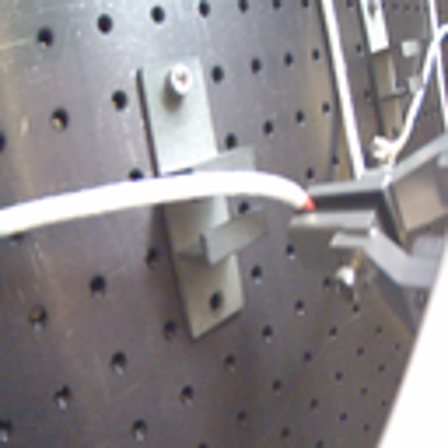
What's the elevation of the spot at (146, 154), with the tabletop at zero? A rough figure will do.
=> It's 0 cm up.
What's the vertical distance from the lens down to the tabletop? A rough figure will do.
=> It's 13 cm up.
